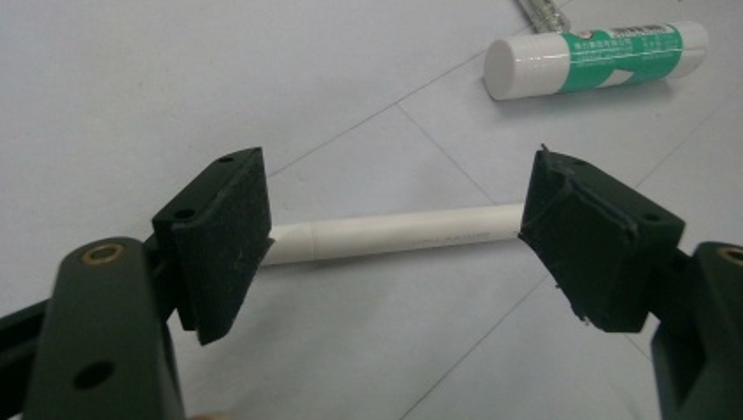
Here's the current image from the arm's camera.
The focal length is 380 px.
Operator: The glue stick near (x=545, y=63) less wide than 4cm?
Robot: Yep.
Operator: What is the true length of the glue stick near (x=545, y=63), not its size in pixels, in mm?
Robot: 98mm.
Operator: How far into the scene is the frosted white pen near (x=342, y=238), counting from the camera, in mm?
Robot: 129mm.
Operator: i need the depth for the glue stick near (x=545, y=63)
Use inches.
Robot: 6.1in.
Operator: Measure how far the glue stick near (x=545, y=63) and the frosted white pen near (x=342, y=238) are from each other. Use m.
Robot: 0.110m.
